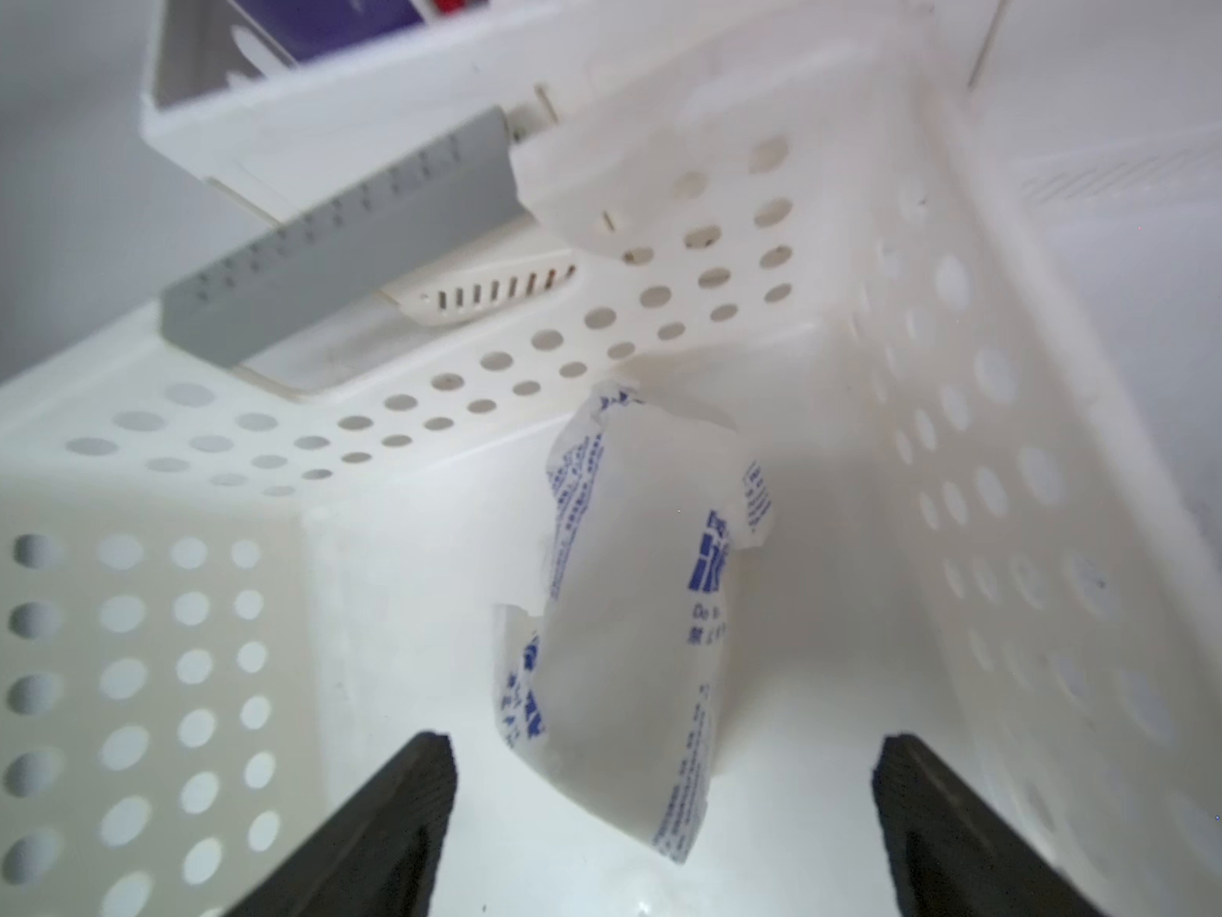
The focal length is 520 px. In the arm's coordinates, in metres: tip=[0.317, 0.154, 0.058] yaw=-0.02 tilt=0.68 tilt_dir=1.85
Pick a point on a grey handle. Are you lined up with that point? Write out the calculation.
Grey handle: at (340, 259)
Where the gripper would land if it went straight down: (668, 744)
Gap right in the picture ≈ -0.060 m
Gap up in the picture ≈ 0.087 m
Picture right, in the arm's axes = (cos(yaw), sin(yaw)) = (cos(-0.02), sin(-0.02)) = (1.000, -0.020)
Picture up, in the arm's axes = (-sin(yaw), cos(yaw)) = (0.020, 1.000)
Move = gap right · picture right + gap up · picture up = -0.060 · (1.000, -0.020) + 0.087 · (0.020, 1.000) = (-0.058, 0.088) m
Goal = tip + move = (0.317, 0.154) + (-0.058, 0.088) = (0.259, 0.242) m
Distance to move = √((-0.058)² + 0.088²) = 0.105 m
Lined up (within 0.02 m)? 0.105 ≥ 0.02, so no
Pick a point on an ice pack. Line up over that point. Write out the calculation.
Ice pack: at (629, 614)
Where the gripper would land if it went straight down: (668, 744)
Gap right in the picture ≈ -0.008 m
Gap up in the picture ≈ 0.023 m
Picture right, in the arm's axes = (cos(yaw), sin(yaw)) = (cos(-0.02), sin(-0.02)) = (1.000, -0.020)
Picture up, in the arm's axes = (-sin(yaw), cos(yaw)) = (0.020, 1.000)
Move = gap right · picture right + gap up · picture up = -0.008 · (1.000, -0.020) + 0.023 · (0.020, 1.000) = (-0.008, 0.023) m
Goal = tip + move = (0.317, 0.154) + (-0.008, 0.023) = (0.309, 0.177) m
Distance to move = √((-0.008)² + 0.023²) = 0.024 m
Lined up before moving (within 0.02 m)? 0.024 ≥ 0.02, so no
